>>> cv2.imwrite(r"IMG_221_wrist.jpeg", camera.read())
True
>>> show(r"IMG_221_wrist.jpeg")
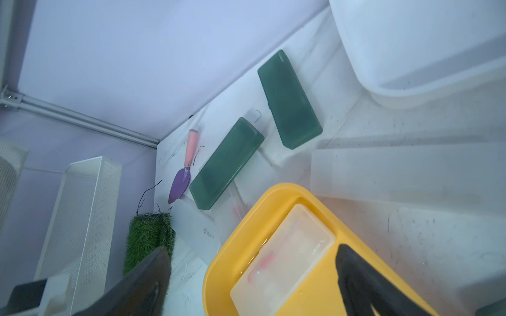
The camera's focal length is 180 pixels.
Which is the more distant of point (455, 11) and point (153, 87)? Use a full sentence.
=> Of point (455, 11) and point (153, 87), the more remote from the camera is point (153, 87).
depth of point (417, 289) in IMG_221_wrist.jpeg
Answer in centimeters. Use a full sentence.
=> Point (417, 289) in IMG_221_wrist.jpeg has a depth from the camera of 19.8 cm.
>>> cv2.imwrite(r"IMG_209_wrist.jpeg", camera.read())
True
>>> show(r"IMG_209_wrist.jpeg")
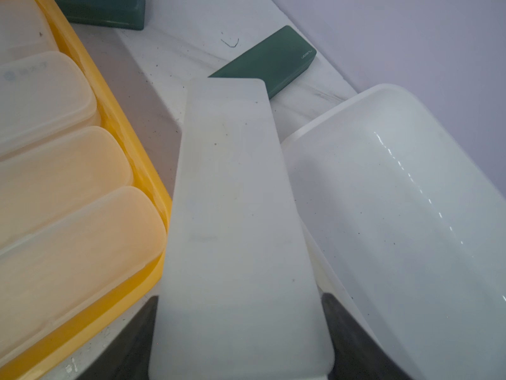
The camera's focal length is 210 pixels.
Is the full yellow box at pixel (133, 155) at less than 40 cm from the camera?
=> yes
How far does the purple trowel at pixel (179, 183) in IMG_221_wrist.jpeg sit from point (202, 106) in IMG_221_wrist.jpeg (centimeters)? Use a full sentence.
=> Taking depth into account, point (202, 106) in IMG_221_wrist.jpeg and the purple trowel at pixel (179, 183) in IMG_221_wrist.jpeg are 23.9 cm apart.
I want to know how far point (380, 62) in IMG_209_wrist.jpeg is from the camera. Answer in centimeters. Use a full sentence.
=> Along the camera's viewing axis, point (380, 62) in IMG_209_wrist.jpeg is 35.9 cm out.
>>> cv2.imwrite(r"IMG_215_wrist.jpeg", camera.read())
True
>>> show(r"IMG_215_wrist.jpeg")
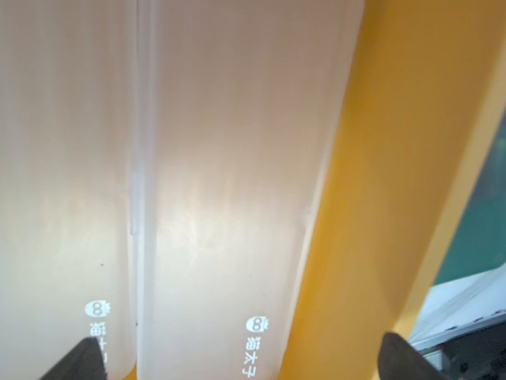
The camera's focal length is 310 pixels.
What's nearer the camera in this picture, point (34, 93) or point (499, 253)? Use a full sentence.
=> Of point (499, 253) and point (34, 93), the one nearer the lens is point (34, 93).
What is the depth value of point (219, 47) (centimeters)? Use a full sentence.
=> In this image, the depth of point (219, 47) is roughly 11.2 cm.
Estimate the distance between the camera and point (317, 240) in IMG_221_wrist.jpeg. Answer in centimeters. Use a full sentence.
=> From the lens, point (317, 240) in IMG_221_wrist.jpeg is about 24.6 cm away.
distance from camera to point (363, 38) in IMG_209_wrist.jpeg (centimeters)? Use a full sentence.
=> Point (363, 38) in IMG_209_wrist.jpeg has a depth from the camera of 36.0 cm.
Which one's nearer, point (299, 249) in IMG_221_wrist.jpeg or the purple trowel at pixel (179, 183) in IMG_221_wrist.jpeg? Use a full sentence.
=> From the camera's viewpoint, the closer of point (299, 249) in IMG_221_wrist.jpeg and the purple trowel at pixel (179, 183) in IMG_221_wrist.jpeg is point (299, 249) in IMG_221_wrist.jpeg.
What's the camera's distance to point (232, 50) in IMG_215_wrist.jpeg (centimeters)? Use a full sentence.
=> Point (232, 50) in IMG_215_wrist.jpeg has a depth from the camera of 11.4 cm.
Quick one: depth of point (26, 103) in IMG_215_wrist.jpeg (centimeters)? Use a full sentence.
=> The photo places point (26, 103) in IMG_215_wrist.jpeg at a depth of 11.0 cm.
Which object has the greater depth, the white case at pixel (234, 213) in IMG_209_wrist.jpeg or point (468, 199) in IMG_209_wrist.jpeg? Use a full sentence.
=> Between the white case at pixel (234, 213) in IMG_209_wrist.jpeg and point (468, 199) in IMG_209_wrist.jpeg, the more distant from the lens is point (468, 199) in IMG_209_wrist.jpeg.
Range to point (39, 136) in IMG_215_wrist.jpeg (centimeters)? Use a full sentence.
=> Point (39, 136) in IMG_215_wrist.jpeg lies at roughly 11.6 cm from the camera.
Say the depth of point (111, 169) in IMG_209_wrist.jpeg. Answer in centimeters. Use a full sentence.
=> Point (111, 169) in IMG_209_wrist.jpeg has a depth from the camera of 20.1 cm.
